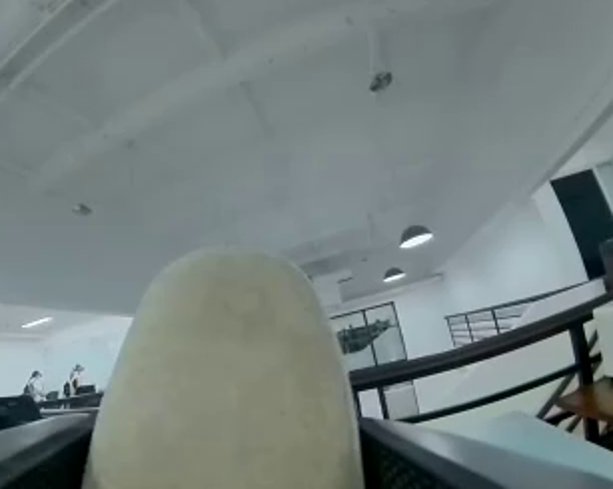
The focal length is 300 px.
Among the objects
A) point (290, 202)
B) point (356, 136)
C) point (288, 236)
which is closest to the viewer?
point (356, 136)

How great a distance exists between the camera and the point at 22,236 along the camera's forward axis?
2458mm

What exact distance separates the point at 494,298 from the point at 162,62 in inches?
222.72

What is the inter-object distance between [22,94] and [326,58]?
262.9cm

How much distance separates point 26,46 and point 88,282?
9.704 ft

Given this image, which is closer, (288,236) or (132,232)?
(132,232)

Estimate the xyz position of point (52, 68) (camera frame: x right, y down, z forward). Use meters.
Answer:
(-1.846, -1.449, 1.663)

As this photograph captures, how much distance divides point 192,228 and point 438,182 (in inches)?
155.75

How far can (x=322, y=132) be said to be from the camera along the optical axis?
3.45 metres

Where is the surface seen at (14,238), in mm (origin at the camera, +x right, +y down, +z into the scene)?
(-3159, -155, 2369)

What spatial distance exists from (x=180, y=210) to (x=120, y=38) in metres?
2.50

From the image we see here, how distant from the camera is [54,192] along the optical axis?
277.6cm

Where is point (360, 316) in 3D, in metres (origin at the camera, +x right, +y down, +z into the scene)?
(1.329, 1.704, 7.272)

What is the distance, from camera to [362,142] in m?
3.75

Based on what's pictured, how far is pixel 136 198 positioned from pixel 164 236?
109.4 centimetres

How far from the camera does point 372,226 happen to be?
565.9 cm

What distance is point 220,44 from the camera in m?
2.19

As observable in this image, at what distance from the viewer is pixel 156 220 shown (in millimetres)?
3984

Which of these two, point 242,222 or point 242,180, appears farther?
point 242,222

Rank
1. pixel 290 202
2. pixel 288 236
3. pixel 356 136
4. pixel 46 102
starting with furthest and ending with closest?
pixel 288 236 → pixel 290 202 → pixel 356 136 → pixel 46 102

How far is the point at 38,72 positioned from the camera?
1.62 metres

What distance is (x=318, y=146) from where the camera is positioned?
11.943 feet
